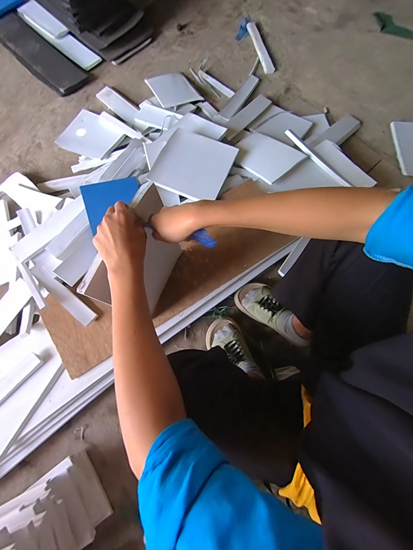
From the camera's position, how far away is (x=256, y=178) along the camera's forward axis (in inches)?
28.27

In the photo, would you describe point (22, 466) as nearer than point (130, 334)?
No

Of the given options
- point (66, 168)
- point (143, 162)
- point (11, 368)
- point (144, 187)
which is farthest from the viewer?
point (66, 168)

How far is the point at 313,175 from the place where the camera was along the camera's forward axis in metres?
0.727

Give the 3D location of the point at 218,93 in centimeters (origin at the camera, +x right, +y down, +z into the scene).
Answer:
(4.6, -69.2, 89.3)

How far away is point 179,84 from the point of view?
874mm

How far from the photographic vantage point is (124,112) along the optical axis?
86.0cm

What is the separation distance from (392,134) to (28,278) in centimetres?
128.4

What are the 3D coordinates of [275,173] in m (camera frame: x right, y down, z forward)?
(0.208, -0.305, 0.704)

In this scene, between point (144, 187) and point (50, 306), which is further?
point (50, 306)

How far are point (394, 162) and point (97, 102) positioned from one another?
1129 millimetres

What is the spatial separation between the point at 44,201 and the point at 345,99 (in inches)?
46.88

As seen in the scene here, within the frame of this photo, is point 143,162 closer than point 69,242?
No

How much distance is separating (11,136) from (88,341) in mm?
860

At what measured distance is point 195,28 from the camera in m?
0.973

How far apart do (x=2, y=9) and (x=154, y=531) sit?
70.87 inches

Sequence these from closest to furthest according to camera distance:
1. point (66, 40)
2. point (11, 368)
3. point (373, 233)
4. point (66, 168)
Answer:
point (373, 233) < point (11, 368) < point (66, 168) < point (66, 40)

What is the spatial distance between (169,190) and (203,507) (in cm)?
66.8

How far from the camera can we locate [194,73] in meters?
0.925

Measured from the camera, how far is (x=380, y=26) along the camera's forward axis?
0.981 metres

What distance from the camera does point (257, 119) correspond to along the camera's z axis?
2.959 feet

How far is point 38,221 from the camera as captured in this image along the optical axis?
2.433 feet

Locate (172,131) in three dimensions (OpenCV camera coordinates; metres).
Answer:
(-0.105, -0.449, 0.734)
